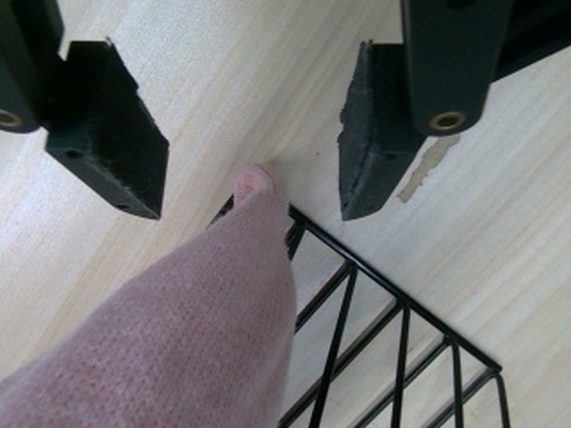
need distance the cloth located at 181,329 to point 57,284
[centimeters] 15.3 cm or so.
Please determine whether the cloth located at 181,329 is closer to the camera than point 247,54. Yes
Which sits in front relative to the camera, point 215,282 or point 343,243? It's point 215,282.
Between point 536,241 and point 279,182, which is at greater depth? Point 536,241 is the more distant one.
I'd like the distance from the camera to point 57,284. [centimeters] About 19.5 cm from the camera.
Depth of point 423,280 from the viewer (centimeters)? It's about 19.0 cm away.
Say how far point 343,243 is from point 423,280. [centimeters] About 4.4 cm.
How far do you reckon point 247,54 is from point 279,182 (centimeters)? They're about 6.1 cm apart.
